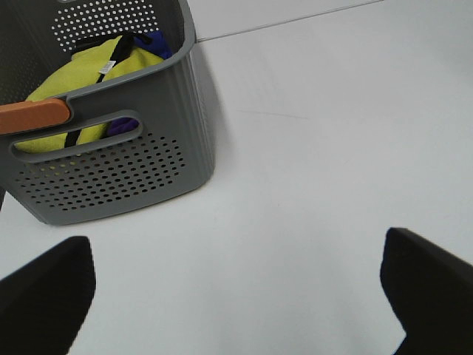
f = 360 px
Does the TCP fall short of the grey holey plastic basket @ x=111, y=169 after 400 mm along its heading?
no
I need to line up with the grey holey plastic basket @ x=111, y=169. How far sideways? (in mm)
From here, 121 mm to the left.
